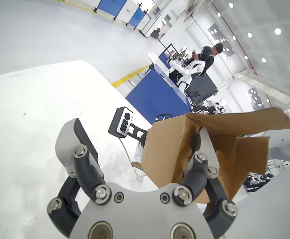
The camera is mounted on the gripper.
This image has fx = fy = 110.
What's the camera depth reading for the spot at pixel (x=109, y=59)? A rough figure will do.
Roughly 8 ft.
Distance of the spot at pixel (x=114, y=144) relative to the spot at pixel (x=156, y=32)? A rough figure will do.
Straight line: 24 ft.
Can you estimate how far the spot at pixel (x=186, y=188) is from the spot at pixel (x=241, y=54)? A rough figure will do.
roughly 26 ft
